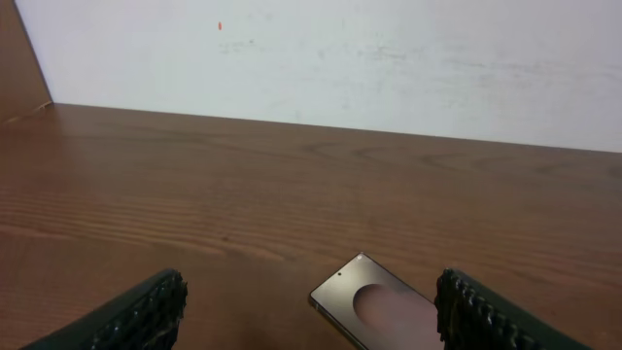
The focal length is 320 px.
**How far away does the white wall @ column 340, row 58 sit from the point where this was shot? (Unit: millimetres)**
549 mm

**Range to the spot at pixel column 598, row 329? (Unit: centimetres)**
27.7 cm

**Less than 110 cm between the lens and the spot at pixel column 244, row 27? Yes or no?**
Yes

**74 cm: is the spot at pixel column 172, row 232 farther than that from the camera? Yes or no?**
No

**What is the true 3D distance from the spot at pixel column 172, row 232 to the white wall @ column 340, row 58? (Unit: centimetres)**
39.2 cm

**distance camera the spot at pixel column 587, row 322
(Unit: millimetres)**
282 mm

